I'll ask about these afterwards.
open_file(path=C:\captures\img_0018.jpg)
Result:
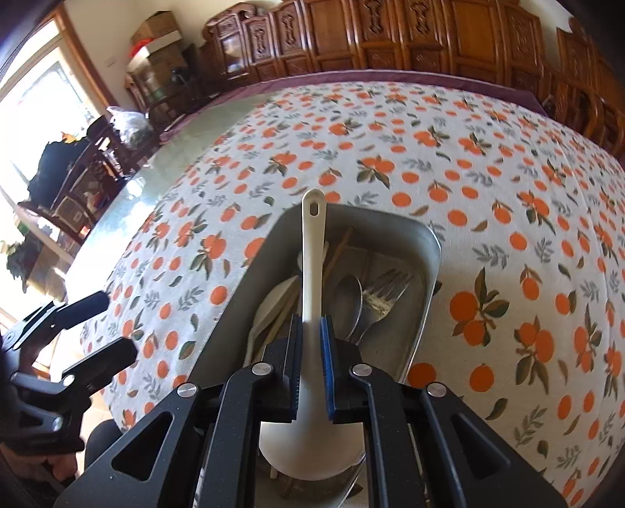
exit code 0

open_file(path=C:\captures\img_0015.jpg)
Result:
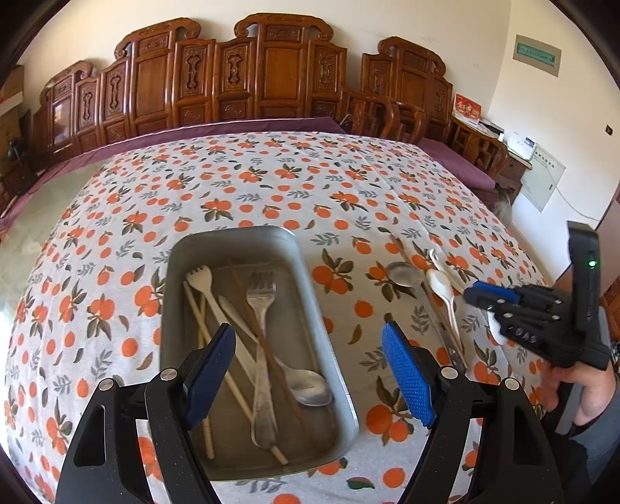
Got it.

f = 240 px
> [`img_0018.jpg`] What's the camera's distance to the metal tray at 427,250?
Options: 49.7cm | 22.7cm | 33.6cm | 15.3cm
15.3cm
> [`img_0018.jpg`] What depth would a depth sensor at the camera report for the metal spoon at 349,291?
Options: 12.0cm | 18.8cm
18.8cm
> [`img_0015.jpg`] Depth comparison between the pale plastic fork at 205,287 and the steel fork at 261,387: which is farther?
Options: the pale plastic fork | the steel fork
the pale plastic fork
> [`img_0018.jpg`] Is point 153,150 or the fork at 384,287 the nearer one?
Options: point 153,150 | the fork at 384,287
the fork at 384,287
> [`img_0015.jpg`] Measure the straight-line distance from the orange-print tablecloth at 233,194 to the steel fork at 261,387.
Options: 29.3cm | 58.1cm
29.3cm
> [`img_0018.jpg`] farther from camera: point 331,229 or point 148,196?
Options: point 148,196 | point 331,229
point 148,196
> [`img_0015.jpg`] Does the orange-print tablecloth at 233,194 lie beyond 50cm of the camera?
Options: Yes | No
No
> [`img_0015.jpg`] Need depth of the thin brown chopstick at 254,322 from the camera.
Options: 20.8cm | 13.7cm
20.8cm
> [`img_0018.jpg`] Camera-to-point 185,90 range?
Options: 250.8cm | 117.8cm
117.8cm
